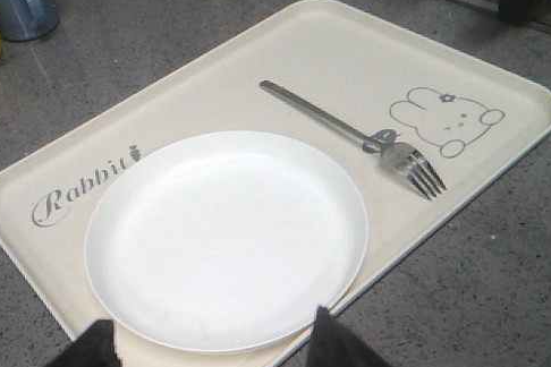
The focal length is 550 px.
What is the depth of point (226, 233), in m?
0.377
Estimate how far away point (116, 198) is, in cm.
39.5
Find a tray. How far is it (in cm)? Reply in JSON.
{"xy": [474, 116], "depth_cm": 42.2}
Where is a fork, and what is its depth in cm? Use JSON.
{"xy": [401, 158], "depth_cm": 38.2}
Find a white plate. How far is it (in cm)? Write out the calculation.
Pixel: (232, 231)
Opposite edges: (85, 242), (366, 242)
Size in pixels = 366 - 85 = 281 px
Actual size ≈ 18.2 cm
Depth = focal length × actual size / size in pixels = 550 × 18.2 / 281 = 35.6 cm
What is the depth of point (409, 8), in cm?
53.3
